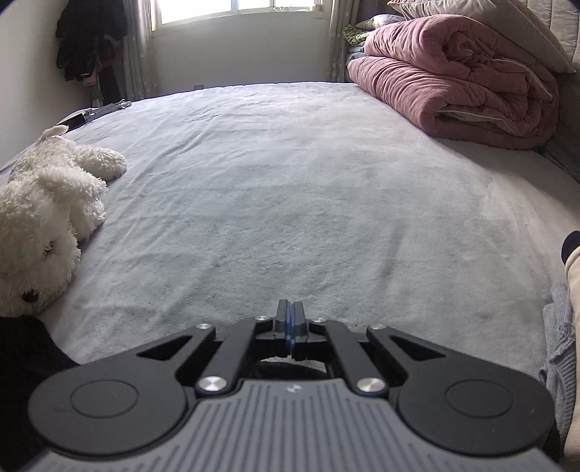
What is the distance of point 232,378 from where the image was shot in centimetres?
5.9

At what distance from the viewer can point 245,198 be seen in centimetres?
28.7

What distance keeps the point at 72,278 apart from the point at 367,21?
1875 millimetres

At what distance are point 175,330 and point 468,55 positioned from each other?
2.331 ft

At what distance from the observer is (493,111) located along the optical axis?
1.441 ft

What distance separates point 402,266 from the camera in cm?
20.9

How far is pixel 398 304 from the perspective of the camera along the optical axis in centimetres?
18.1

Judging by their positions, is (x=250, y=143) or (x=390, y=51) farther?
(x=390, y=51)

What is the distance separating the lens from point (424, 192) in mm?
298

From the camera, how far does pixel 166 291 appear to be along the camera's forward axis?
18.9 centimetres

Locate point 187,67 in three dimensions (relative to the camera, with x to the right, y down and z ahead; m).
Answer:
(-0.827, -1.373, 1.699)

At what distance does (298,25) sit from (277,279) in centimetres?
211.5

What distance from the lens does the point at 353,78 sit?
0.869 metres

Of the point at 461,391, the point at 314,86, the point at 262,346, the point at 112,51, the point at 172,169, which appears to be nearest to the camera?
the point at 461,391

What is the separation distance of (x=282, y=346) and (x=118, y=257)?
206 millimetres

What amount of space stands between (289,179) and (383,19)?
1418 mm

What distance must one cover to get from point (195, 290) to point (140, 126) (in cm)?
60.7

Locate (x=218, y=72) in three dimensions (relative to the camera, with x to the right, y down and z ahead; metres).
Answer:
(-0.574, -1.312, 1.754)

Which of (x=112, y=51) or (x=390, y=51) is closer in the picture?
(x=390, y=51)

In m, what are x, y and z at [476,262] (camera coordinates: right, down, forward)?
(0.171, 0.020, 0.208)

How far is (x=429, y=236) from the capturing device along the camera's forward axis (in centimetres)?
23.6

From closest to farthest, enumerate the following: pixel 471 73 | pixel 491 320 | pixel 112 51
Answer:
pixel 491 320
pixel 471 73
pixel 112 51
